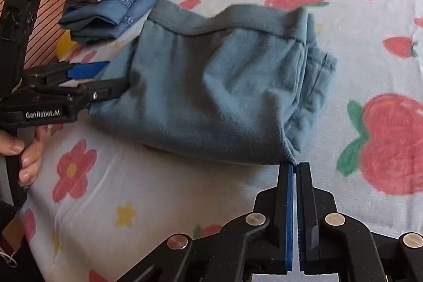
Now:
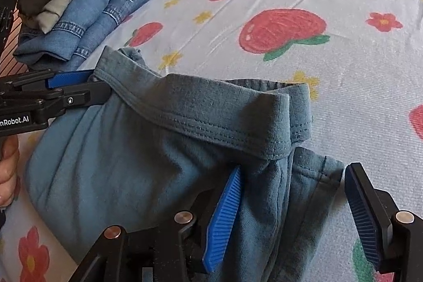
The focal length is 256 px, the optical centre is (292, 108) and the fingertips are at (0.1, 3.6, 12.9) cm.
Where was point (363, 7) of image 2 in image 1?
out of view
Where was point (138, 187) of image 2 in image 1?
[196, 83]
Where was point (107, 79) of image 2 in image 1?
[162, 22]
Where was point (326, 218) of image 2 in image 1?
[328, 85]
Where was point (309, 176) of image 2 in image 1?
[317, 61]
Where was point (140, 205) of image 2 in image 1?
[195, 93]
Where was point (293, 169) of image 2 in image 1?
[307, 56]
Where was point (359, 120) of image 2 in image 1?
[349, 43]
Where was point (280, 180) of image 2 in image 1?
[299, 56]
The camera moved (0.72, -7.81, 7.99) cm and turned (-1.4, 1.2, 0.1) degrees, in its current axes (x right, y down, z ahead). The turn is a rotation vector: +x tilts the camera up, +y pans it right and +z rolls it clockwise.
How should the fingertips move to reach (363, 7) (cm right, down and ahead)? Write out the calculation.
Same point in image 1: out of view, so can't triangulate
Estimated depth: about 25.1 cm
Right of the camera: about 7.6 cm
Down from the camera: about -10.7 cm
Offset = (right, down, depth) - fingertips = (7.6, -10.7, 25.1) - (0.1, 3.6, 12.9) = (7.5, -14.3, 12.2) cm
Between the fingers? no
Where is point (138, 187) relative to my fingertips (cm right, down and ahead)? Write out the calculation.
Same point in image 1: (196, 83)
Lens distortion: too large to triangulate
Estimated depth: about 11.9 cm
Right of the camera: about -8.6 cm
Down from the camera: about 4.4 cm
Offset = (right, down, depth) - fingertips = (-8.6, 4.4, 11.9) - (0.1, 3.6, 12.9) = (-8.7, 0.8, -1.0) cm
Between the fingers? no
